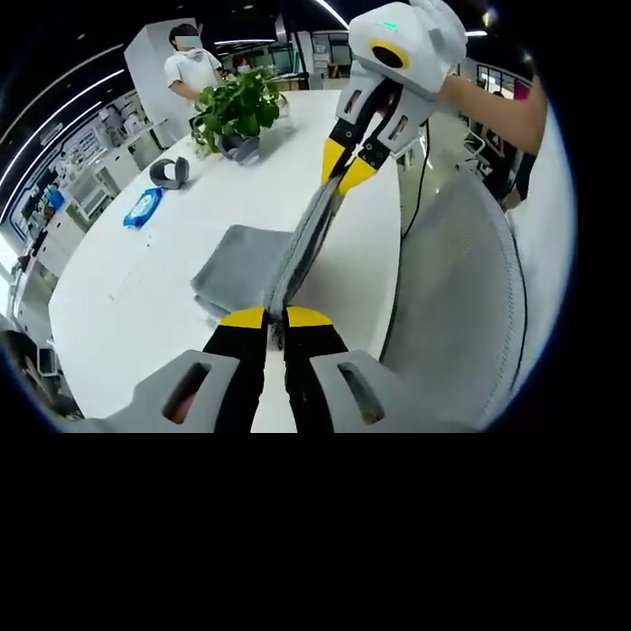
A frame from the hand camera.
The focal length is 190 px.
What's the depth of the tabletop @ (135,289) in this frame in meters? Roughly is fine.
0.35 m

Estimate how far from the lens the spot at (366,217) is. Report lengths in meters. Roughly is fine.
0.39 m

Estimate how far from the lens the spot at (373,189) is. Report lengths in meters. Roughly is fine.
0.44 m

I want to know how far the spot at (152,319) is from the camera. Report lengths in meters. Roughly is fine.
0.29 m

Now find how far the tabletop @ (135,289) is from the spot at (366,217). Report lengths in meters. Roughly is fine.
0.57 m

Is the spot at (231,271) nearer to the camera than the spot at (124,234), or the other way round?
the spot at (231,271)

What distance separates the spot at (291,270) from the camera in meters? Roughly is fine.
0.12 m

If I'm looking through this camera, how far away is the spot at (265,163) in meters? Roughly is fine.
0.60 m

